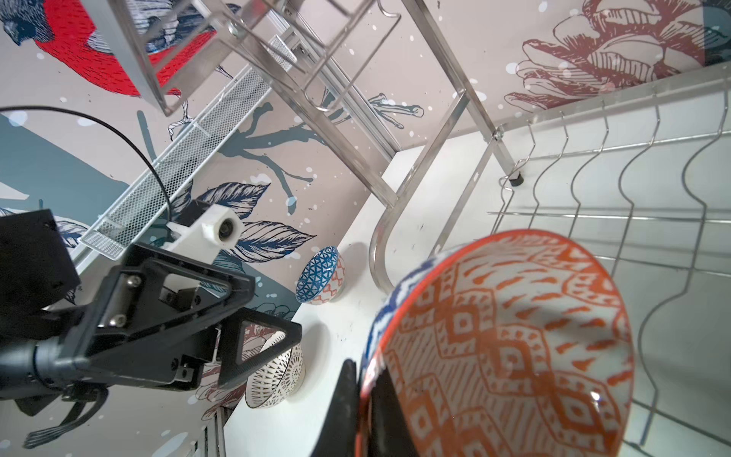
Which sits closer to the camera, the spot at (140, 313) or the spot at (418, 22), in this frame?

spot at (140, 313)

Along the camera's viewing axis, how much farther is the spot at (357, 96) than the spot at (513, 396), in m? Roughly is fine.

0.54

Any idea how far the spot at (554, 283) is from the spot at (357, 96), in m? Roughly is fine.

0.65

